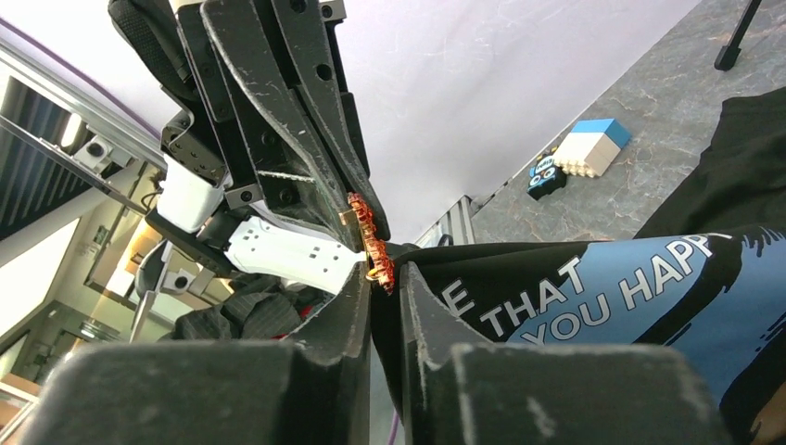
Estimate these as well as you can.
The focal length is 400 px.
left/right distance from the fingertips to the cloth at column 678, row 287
114 mm to the right, more or less.
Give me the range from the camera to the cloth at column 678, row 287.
Roughly 155 mm.
